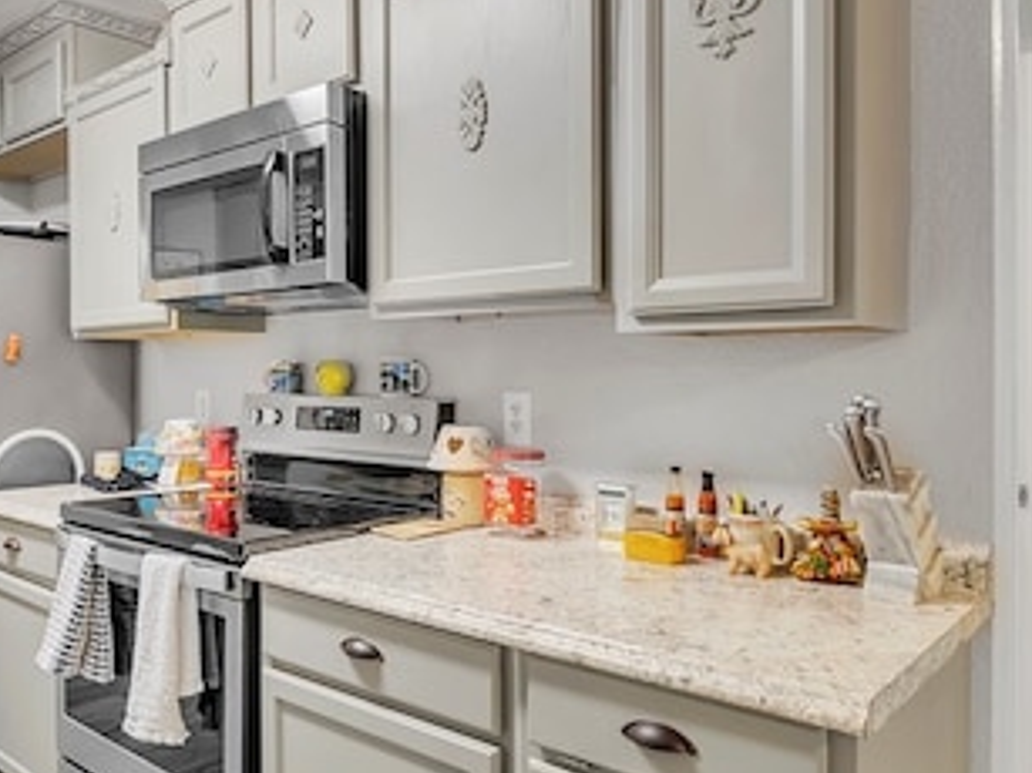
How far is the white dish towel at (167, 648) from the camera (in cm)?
189.6
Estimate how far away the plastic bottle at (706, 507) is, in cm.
181.8
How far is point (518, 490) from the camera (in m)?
2.119
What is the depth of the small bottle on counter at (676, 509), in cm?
179.1
